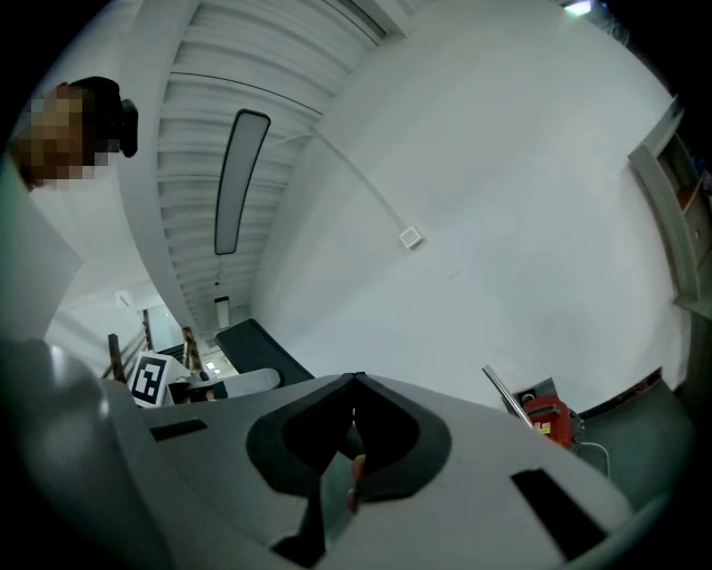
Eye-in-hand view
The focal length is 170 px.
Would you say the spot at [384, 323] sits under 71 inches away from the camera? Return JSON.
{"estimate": true}
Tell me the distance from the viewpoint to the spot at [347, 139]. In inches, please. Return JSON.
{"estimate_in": 36.7}
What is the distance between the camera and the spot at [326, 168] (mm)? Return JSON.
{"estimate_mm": 1104}
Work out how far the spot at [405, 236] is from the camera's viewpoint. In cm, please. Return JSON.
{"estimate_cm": 79.5}
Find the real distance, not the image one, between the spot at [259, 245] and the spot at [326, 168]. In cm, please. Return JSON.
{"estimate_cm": 144.4}
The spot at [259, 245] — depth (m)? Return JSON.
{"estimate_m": 2.025}
